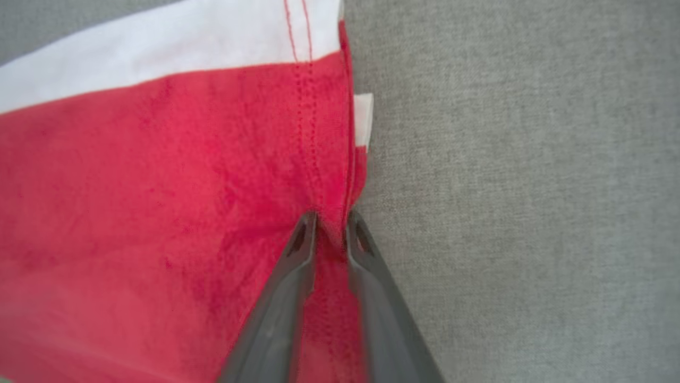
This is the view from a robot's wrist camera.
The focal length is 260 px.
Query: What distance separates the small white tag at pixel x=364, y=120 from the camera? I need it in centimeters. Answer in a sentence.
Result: The small white tag at pixel x=364, y=120 lies at roughly 9.3 cm from the camera.
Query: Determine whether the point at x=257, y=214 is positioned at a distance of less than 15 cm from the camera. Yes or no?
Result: yes
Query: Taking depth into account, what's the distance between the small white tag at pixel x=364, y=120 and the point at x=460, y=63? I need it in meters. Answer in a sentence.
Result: The vector from the small white tag at pixel x=364, y=120 to the point at x=460, y=63 has a length of 0.040 m.
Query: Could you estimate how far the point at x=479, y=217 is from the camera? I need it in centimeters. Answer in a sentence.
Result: Looking through the camera, the point at x=479, y=217 is about 9.5 cm away.
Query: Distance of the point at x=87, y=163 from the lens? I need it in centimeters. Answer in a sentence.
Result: Relative to the camera, the point at x=87, y=163 sits at a depth of 10.4 cm.
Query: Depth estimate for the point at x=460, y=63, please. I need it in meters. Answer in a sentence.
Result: The estimated depth of the point at x=460, y=63 from the camera is 0.092 m.
